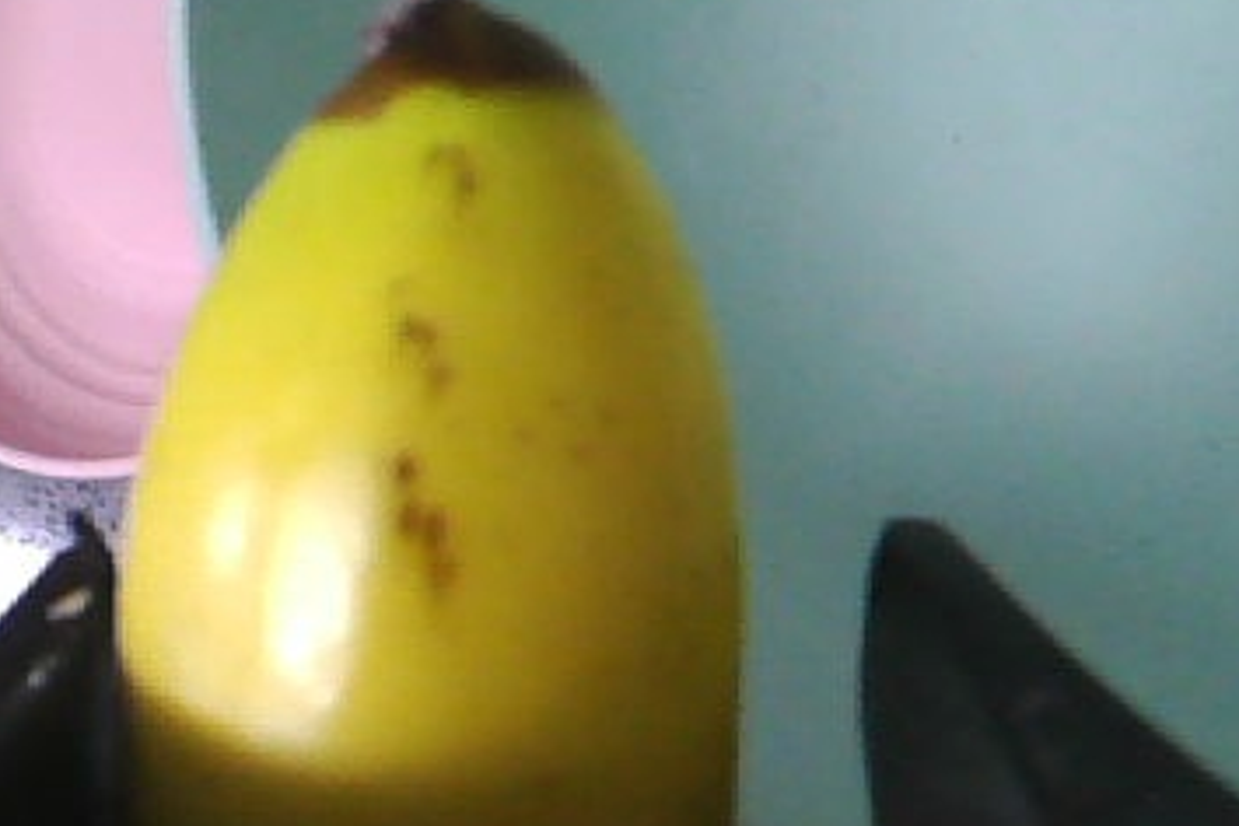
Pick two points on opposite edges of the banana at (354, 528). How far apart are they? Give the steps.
Real span ≈ 3.5 cm
Edge pixels: (131, 528), (736, 528)
Apparent span = 736 − 131 = 605 px
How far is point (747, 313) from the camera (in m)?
0.224
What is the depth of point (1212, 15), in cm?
22.1
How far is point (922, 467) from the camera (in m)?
0.211
